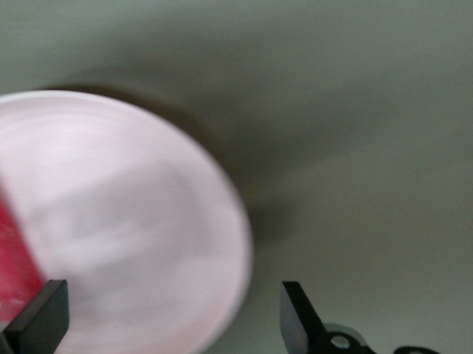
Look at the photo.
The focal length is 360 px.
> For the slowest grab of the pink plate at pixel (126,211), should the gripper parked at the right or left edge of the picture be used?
right
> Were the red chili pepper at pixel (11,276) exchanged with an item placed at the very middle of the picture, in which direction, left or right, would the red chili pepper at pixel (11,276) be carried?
right
